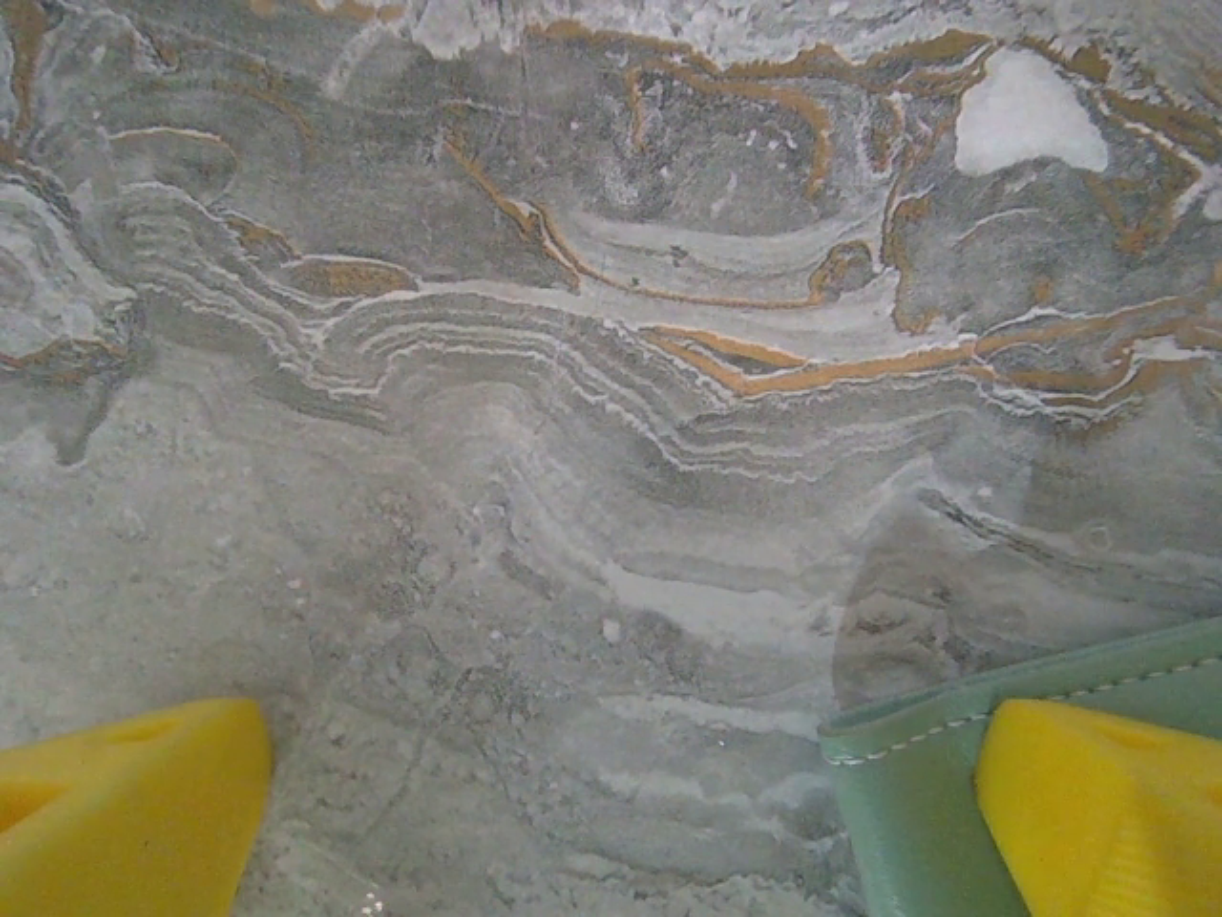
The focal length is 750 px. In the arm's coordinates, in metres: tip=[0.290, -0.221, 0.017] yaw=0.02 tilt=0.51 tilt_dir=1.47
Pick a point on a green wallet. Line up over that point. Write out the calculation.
Green wallet: pixel (902, 755)
Going straight down, the gripper lands at: (628, 731)
Error right in the picture ~ 0.033 m
Error up in the picture ~ -0.002 m
Picture right, in the arm's axes = (cos(yaw), sin(yaw)) = (cos(0.02), sin(0.02)) = (1.000, 0.020)
Picture up, in the arm's axes = (-sin(yaw), cos(yaw)) = (-0.020, 1.000)
Move = error right * picture right + error up * picture up = 0.033 * (1.000, 0.020) + (-0.002) * (-0.020, 1.000) = (0.033, -0.001) m
New position = tip + move = (0.290, -0.221) + (0.033, -0.001) = (0.323, -0.222) m
Distance to move = sqrt(0.033**2 + (-0.001)**2) = 0.033 m
Lined up before the move (within 0.02 m)? 0.033 >= 0.02, so no
